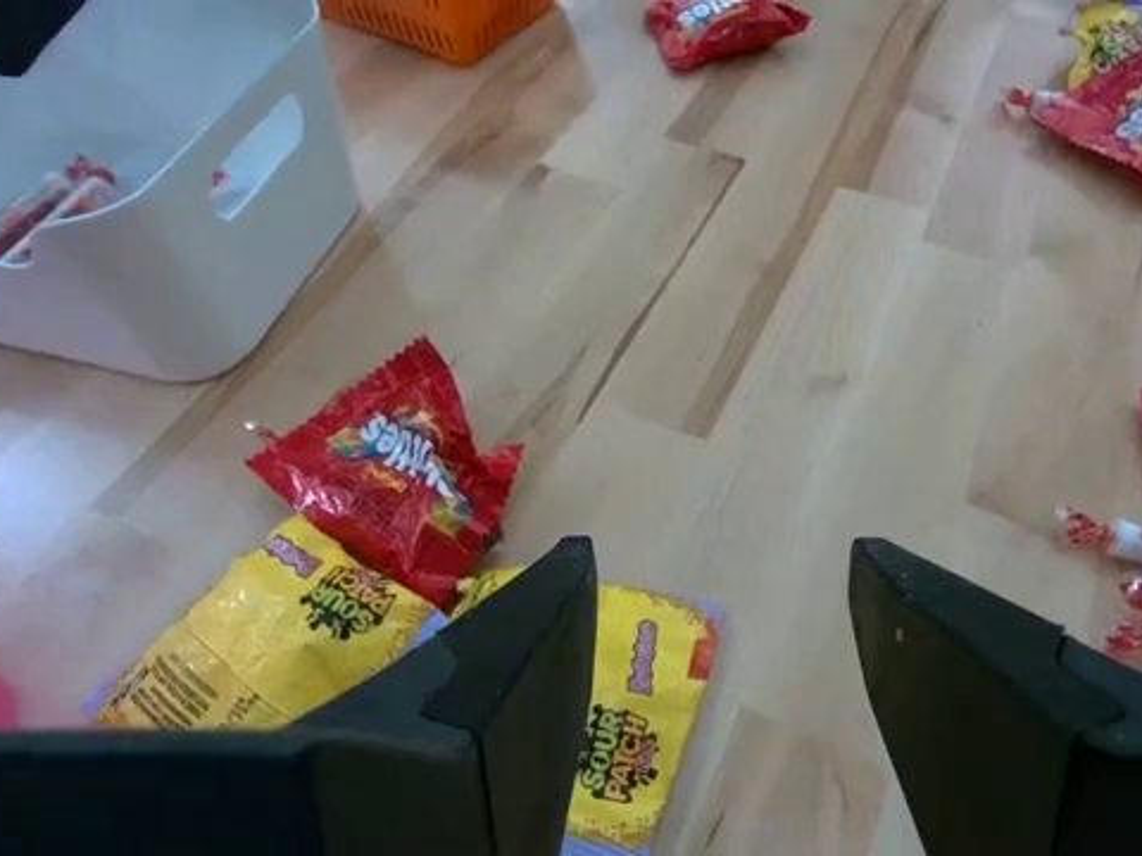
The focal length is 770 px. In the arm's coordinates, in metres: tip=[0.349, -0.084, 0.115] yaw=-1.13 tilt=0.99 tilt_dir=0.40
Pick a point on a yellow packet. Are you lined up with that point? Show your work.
Yellow packet: pixel (626, 712)
Where the gripper would land, going straight down: (671, 769)
Error right in the picture ~ -0.012 m
Error up in the picture ~ 0.014 m
Picture right, in the arm's axes = (cos(yaw), sin(yaw)) = (cos(-1.13), sin(-1.13)) = (0.427, -0.904)
Picture up, in the arm's axes = (-sin(yaw), cos(yaw)) = (0.904, 0.427)
Move = error right * picture right + error up * picture up = -0.012 * (0.427, -0.904) + 0.014 * (0.904, 0.427) = (0.008, 0.017) m
Target = tip + move = (0.349, -0.084) + (0.008, 0.017) = (0.357, -0.067) m
Length of the move = sqrt(0.008**2 + 0.017**2) = 0.019 m
Lined up (within 0.02 m)? 0.019 < 0.02, so yes
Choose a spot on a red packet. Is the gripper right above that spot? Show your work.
Red packet: pixel (391, 464)
Where the gripper would land, going straight down: (671, 769)
Error right in the picture ~ -0.088 m
Error up in the picture ~ 0.088 m
Picture right, in the arm's axes = (cos(yaw), sin(yaw)) = (cos(-1.13), sin(-1.13)) = (0.427, -0.904)
Picture up, in the arm's axes = (-sin(yaw), cos(yaw)) = (0.904, 0.427)
Move = error right * picture right + error up * picture up = -0.088 * (0.427, -0.904) + 0.088 * (0.904, 0.427) = (0.042, 0.117) m
Target = tip + move = (0.349, -0.084) + (0.042, 0.117) = (0.391, 0.033) m
Length of the move = sqrt(0.042**2 + 0.117**2) = 0.124 m
Lined up (within 0.02 m)? 0.124 >= 0.02, so no
